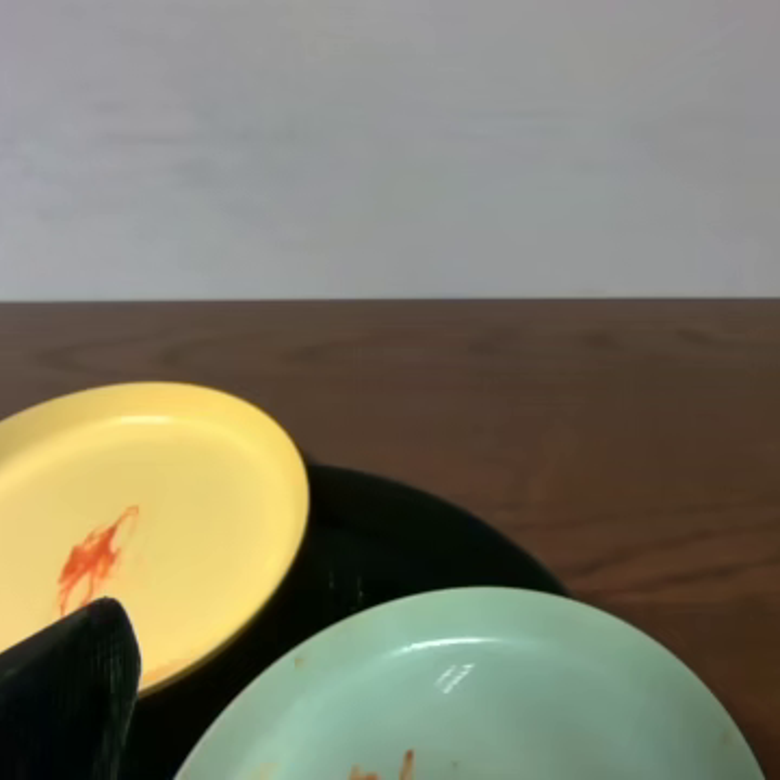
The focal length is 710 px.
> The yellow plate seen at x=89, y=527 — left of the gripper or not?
Yes.
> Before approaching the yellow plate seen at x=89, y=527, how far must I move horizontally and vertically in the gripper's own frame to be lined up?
17.7 cm left, 12.6 cm down.
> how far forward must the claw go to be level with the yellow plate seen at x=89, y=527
19.9 cm.
